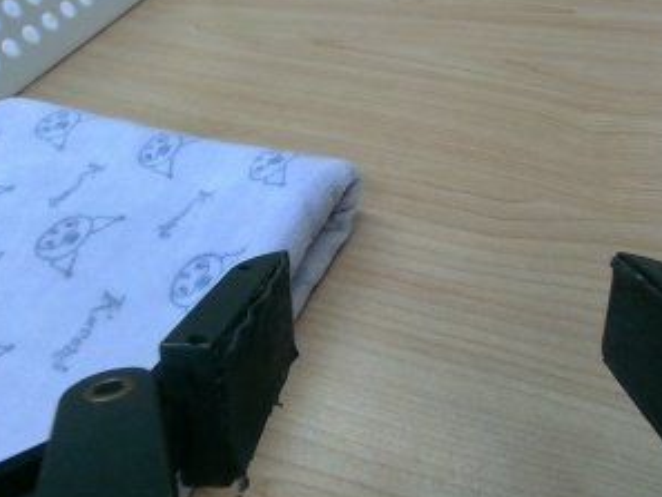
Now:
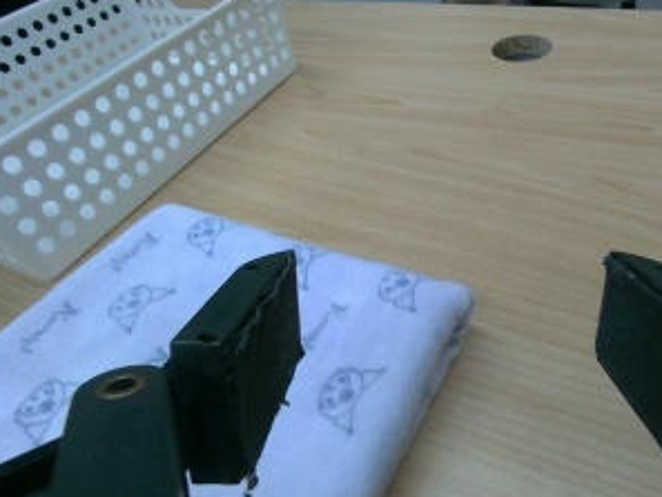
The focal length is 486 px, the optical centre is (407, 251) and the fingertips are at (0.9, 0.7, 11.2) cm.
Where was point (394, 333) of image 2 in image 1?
[260, 211]
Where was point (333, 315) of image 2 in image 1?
[197, 201]
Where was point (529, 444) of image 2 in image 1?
[418, 328]
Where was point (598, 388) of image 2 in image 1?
[497, 268]
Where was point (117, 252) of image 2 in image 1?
out of view
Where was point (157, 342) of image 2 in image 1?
out of view
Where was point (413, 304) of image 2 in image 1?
[283, 179]
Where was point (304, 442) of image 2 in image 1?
[150, 334]
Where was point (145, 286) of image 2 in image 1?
out of view
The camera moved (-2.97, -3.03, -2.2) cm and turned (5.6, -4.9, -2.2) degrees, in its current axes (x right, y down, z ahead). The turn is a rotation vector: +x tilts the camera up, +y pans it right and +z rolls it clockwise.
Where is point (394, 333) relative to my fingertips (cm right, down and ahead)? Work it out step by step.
In image 1: (260, 211)
Lens distortion: small
Without the rotation = (260, 211) rotated by (-5.6, 4.9, 2.2) degrees = (305, 254)
Shift in x = 305 - 394 = -89 px
Pixels from centre = 305 - 407 = -102 px
Depth = (focal length * move right - pixels from centre * move ahead) / shift = (486 * (-2.97) - (-102) * (-2.2)) / (-89) = (-1443.42 - 224.4) / (-89) = -1667.82 / (-89) = 18.7 cm
Right of the camera = (x - centre x) * depth / focal length = (394 - 407) * 18.7 / 486 = -0.5 cm
Down from the camera = (y - centre y) * depth / focal length = (333 - 251) * 18.7 / 486 = 3.2 cm
From the fingertips = (right, down, depth) - fingertips = (-0.5, 3.2, 18.7) - (0.9, 0.7, 11.2) = (-1.4, 2.5, 7.5) cm
If I closed now, would that point be between the fingertips? no
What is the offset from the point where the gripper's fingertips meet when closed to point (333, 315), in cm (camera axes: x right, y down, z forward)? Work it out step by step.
In image 1: (197, 201)
Lens distortion: small
Without the rotation = (197, 201) rotated by (-5.6, 4.9, 2.2) degrees = (247, 243)
Shift in x = 247 - 333 = -86 px
Pixels from centre = 247 - 407 = -160 px
Depth = (focal length * move right - pixels from centre * move ahead) / shift = (486 * (-2.97) - (-160) * (-2.2)) / (-86) = (-1443.42 - 352) / (-86) = -1795.42 / (-86) = 20.9 cm
Right of the camera = (x - centre x) * depth / focal length = (333 - 407) * 20.9 / 486 = -3.2 cm
Down from the camera = (y - centre y) * depth / focal length = (315 - 251) * 20.9 / 486 = 2.8 cm
From the fingertips = (right, down, depth) - fingertips = (-3.2, 2.8, 20.9) - (0.9, 0.7, 11.2) = (-4.1, 2.1, 9.7) cm
If I closed now, would that point be between the fingertips? no
